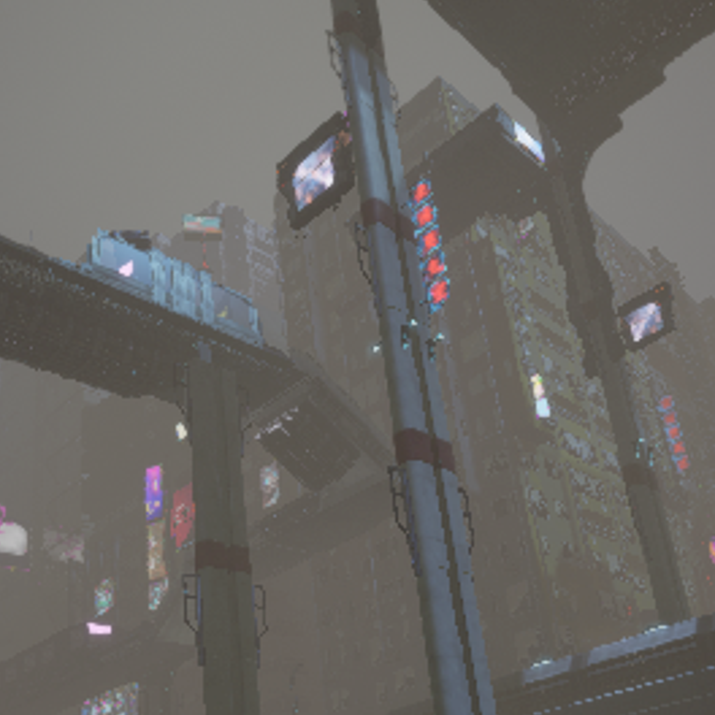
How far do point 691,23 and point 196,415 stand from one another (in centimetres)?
2946

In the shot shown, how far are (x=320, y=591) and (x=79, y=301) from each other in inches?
1236

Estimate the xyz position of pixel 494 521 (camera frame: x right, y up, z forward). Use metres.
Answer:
(8.80, -10.56, 53.46)

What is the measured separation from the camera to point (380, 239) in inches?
1210

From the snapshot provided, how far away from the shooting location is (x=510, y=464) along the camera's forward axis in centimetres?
5357

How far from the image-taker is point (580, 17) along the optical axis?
42.4m

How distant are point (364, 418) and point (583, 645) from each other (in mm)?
23886

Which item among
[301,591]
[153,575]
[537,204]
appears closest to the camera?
[537,204]

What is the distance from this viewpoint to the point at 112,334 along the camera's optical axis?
38356 millimetres

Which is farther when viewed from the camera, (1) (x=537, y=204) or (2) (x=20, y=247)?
(1) (x=537, y=204)

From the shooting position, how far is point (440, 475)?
2687 centimetres

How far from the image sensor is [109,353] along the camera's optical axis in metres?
37.9

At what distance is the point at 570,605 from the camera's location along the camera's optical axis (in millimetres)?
50622

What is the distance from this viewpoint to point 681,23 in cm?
4208

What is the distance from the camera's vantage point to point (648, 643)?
107ft

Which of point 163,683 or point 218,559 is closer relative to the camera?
point 218,559

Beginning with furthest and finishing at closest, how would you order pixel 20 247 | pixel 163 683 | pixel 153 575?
pixel 153 575 → pixel 163 683 → pixel 20 247

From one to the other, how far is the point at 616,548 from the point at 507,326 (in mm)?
17371

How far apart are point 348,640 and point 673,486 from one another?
29500 mm

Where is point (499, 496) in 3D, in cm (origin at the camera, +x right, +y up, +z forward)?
(917, -905, 5379)

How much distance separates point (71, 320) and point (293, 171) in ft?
34.9

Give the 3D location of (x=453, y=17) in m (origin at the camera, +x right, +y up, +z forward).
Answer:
(4.64, 14.70, 42.38)

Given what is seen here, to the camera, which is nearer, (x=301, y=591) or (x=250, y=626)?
(x=250, y=626)
